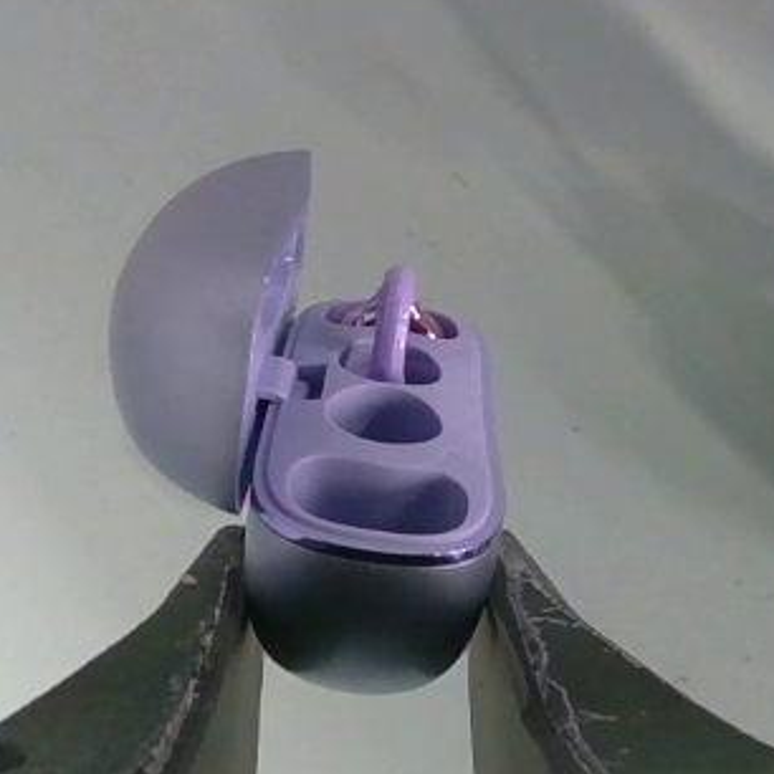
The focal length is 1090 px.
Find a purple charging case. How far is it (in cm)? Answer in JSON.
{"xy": [304, 433], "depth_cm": 11.9}
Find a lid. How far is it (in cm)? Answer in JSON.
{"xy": [206, 282], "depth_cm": 11.3}
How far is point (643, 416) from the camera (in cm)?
46.0
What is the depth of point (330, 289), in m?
0.455
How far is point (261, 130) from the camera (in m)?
0.483
